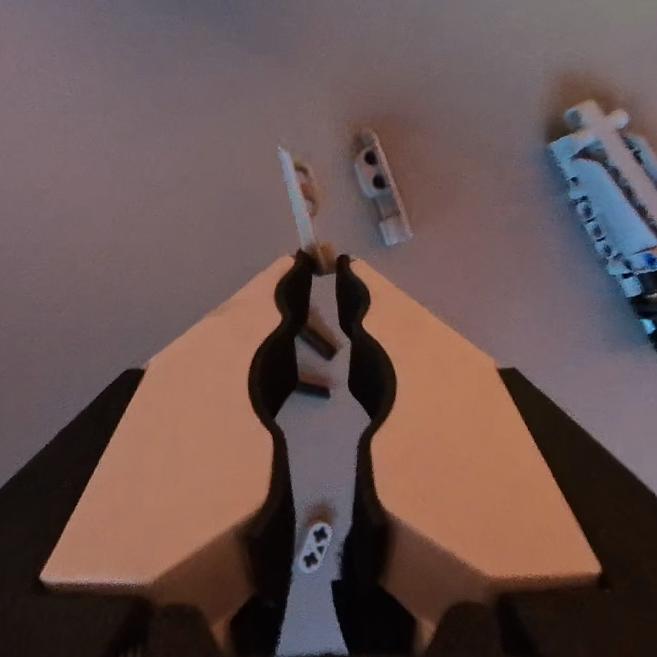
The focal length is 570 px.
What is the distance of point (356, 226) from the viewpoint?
188 mm

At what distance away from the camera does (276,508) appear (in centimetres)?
7.3

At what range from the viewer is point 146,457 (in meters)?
0.080

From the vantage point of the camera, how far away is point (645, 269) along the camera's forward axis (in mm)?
196

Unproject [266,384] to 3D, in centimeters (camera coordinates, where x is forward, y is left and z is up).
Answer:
(9.8, 1.0, -0.9)

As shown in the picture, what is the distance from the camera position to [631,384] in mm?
216

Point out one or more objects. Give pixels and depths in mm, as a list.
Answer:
- small white connector (382, 188): 185 mm

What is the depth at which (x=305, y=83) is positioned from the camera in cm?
18.3

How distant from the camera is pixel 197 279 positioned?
174 millimetres

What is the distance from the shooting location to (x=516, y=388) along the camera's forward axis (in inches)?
3.60
